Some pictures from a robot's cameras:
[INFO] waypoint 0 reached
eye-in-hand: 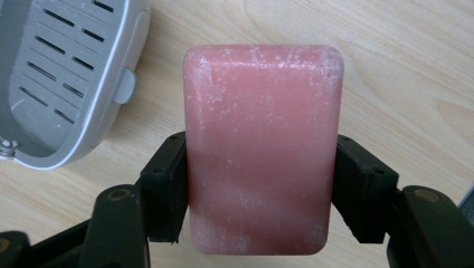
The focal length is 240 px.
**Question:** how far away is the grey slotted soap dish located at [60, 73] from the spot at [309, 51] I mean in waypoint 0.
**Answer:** Approx. 14.0 cm.

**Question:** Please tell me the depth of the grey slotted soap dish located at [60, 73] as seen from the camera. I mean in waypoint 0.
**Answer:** Approx. 13.8 cm.

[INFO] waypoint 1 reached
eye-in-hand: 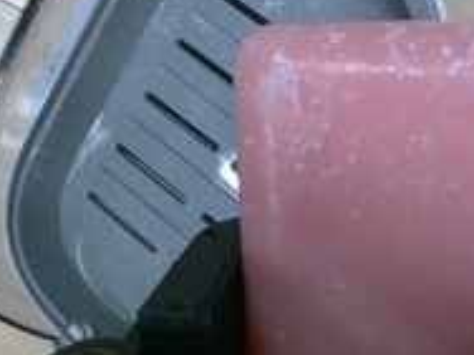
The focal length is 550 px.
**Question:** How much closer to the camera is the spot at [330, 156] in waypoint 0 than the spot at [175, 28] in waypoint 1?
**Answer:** 7.1 cm.

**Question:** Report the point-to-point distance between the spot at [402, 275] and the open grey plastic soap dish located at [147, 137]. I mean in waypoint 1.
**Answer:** Approx. 9.5 cm.

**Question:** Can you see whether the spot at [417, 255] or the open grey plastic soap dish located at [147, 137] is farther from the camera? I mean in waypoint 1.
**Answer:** The open grey plastic soap dish located at [147, 137].

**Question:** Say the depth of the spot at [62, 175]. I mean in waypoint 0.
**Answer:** Approx. 18.8 cm.

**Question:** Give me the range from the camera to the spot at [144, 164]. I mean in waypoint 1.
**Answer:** Approx. 15.5 cm.

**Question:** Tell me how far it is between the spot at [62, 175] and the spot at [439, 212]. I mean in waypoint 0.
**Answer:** Approx. 22.6 cm.

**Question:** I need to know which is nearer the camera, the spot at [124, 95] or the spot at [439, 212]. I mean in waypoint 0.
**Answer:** The spot at [439, 212].

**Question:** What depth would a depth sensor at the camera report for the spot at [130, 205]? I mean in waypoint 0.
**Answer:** Approx. 6.2 cm.

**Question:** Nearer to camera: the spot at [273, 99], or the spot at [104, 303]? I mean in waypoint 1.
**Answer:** The spot at [273, 99].

